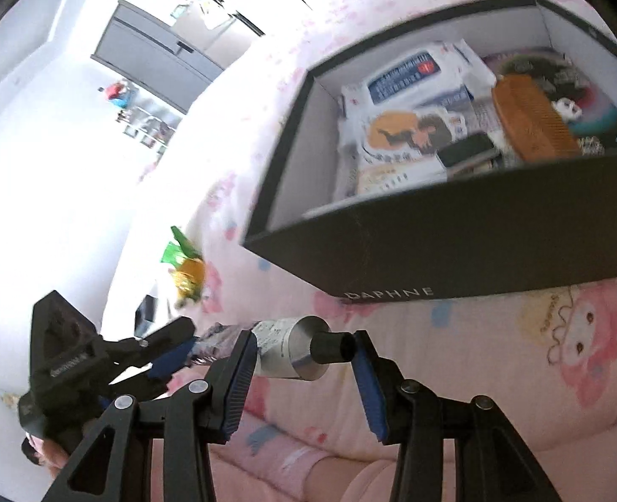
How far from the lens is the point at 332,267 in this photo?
0.167 m

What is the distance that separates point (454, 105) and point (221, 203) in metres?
0.385

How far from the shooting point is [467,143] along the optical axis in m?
0.145

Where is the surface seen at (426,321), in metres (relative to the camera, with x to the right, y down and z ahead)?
(0.084, 0.049, 0.169)

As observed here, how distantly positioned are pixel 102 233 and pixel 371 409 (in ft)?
7.772

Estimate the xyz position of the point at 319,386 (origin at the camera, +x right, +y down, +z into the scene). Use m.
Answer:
(0.010, 0.113, 0.200)

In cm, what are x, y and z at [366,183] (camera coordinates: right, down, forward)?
(4.6, -5.4, 20.0)

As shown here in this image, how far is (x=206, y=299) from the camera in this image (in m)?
0.346

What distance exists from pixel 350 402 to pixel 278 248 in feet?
0.426

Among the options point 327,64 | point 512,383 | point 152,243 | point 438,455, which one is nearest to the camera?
point 438,455

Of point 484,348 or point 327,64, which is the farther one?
point 327,64

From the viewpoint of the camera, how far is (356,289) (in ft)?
0.615

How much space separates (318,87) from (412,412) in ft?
1.023

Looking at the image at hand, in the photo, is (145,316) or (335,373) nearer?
(335,373)

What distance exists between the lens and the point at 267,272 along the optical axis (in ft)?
0.953

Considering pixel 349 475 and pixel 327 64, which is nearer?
pixel 349 475

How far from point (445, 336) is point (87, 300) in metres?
2.315

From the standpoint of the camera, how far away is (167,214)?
639mm

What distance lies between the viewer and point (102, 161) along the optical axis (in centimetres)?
169.3

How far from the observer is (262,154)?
16.63 inches

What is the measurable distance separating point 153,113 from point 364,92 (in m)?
2.666

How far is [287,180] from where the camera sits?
0.221 m

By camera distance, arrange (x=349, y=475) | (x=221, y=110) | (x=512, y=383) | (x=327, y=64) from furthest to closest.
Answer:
(x=221, y=110) → (x=327, y=64) → (x=349, y=475) → (x=512, y=383)
